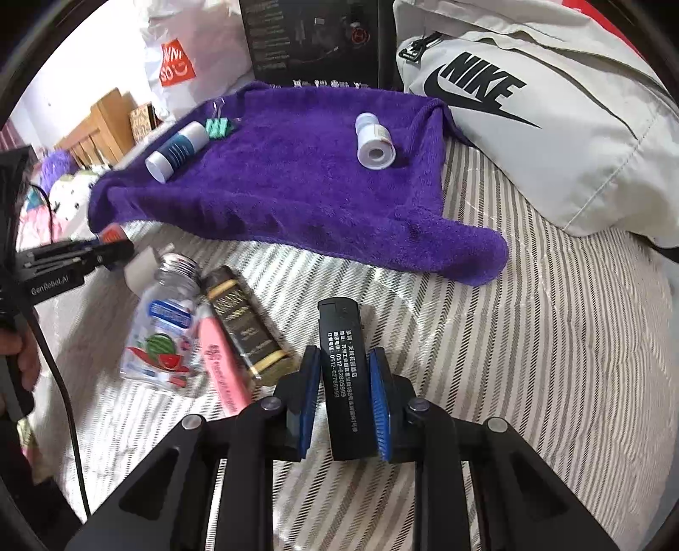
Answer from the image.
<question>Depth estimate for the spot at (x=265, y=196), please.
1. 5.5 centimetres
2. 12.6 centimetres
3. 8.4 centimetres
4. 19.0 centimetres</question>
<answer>4</answer>
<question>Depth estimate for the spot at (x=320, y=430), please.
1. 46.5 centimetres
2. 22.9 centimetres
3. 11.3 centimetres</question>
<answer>3</answer>
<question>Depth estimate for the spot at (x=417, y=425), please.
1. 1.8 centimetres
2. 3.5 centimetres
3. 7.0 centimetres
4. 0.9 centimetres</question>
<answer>3</answer>
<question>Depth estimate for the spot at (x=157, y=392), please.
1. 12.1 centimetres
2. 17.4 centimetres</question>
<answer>1</answer>
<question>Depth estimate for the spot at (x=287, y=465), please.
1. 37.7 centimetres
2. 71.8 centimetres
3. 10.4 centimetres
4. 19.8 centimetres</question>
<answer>3</answer>
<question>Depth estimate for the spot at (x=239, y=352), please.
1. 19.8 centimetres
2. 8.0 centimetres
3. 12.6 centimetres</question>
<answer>3</answer>
